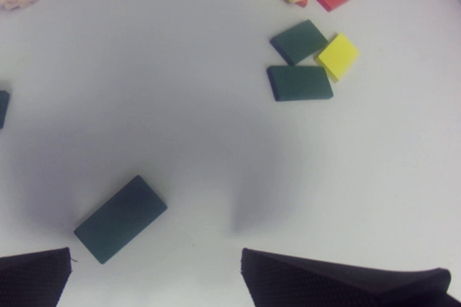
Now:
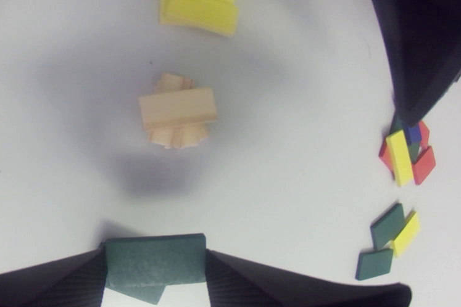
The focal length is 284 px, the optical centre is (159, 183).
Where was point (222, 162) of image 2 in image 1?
[59, 6]
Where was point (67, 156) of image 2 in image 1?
out of view
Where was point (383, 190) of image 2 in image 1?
[275, 8]
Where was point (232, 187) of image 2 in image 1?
[69, 20]
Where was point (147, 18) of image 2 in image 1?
out of view
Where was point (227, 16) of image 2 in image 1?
out of view
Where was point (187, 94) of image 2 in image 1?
out of view
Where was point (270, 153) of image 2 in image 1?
out of view
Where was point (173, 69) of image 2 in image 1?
out of view
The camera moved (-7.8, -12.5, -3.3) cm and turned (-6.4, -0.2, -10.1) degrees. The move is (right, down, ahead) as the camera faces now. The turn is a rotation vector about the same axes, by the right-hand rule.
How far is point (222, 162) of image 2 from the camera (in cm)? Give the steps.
In image 1: (59, 6)
Lens distortion: too large to triangulate
Depth by eye ≈ 16.5 cm
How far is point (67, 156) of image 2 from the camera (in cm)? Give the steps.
In image 1: out of view, so can't triangulate
Depth by eye ≈ 15.9 cm
